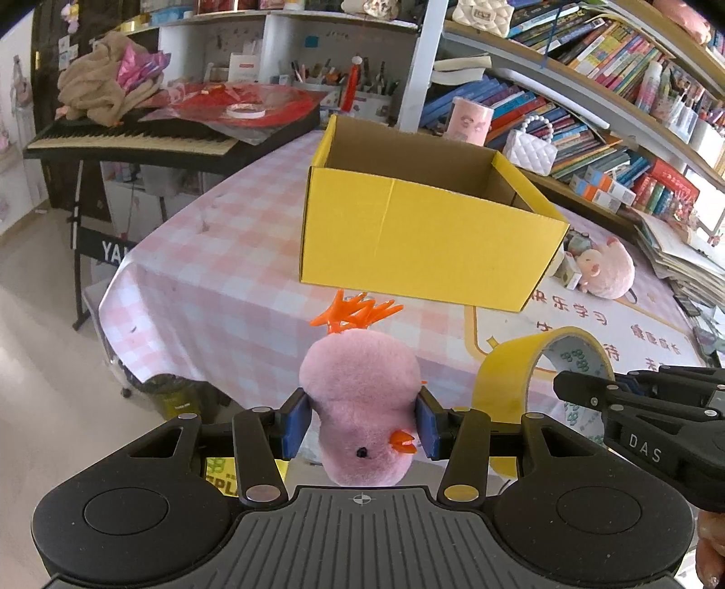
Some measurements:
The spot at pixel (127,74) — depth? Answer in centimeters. 61.5
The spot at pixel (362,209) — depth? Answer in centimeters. 26.1
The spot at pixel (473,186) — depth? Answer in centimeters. 44.7
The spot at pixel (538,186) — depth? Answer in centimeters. 70.4
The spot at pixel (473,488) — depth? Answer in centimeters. 6.2
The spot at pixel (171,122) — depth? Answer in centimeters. 51.8
